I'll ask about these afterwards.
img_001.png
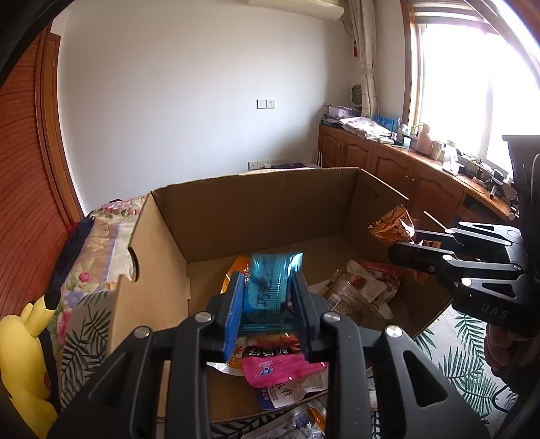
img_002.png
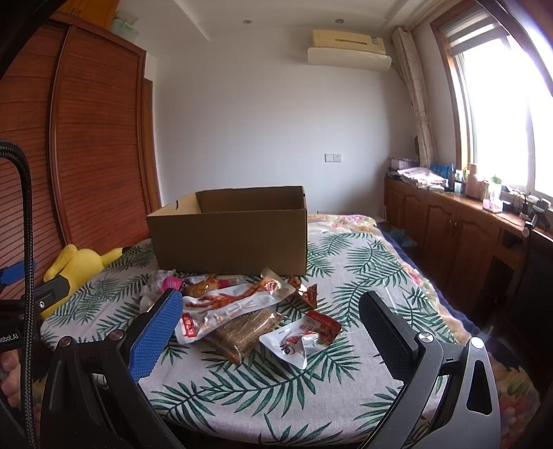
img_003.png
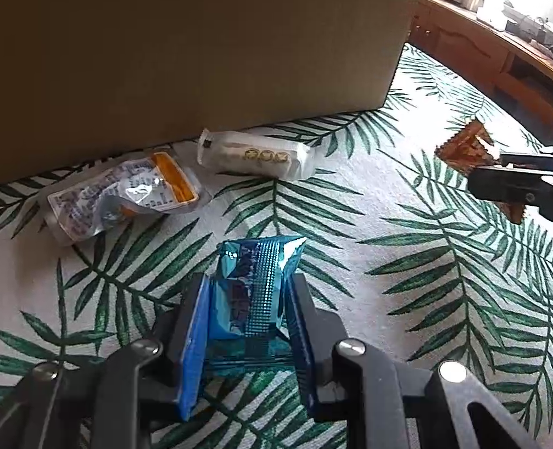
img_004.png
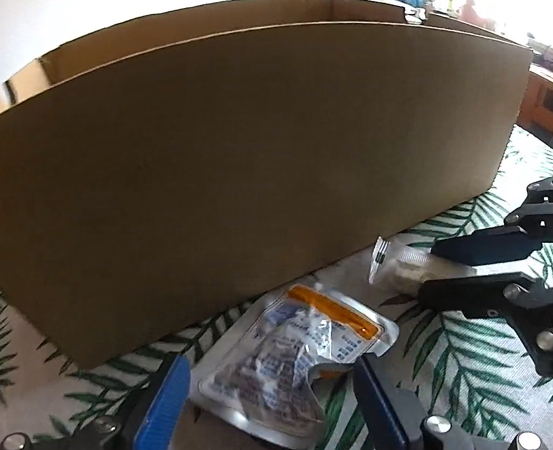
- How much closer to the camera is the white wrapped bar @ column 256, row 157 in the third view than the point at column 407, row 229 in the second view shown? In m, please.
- 1.46 m
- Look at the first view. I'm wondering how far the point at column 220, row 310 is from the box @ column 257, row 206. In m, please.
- approx. 0.20 m
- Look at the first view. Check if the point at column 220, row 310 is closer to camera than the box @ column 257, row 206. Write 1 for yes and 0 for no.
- 1
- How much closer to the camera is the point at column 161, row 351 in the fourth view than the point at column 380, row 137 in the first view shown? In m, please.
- 1.19 m
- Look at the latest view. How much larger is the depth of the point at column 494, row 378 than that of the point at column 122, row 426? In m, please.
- approx. 0.05 m
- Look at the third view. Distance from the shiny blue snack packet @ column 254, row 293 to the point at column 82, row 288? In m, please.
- approx. 0.08 m
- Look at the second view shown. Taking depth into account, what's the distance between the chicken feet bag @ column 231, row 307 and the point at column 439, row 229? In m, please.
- approx. 1.53 m
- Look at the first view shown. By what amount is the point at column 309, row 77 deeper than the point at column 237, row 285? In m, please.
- approx. 1.51 m
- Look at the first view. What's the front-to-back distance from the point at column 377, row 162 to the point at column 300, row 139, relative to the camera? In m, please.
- approx. 0.59 m
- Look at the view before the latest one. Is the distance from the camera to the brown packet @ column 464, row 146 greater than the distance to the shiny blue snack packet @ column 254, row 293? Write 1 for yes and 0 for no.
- 1
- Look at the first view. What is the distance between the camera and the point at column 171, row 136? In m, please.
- approx. 1.52 m
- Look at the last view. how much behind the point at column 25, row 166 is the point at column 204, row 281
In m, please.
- approx. 0.07 m
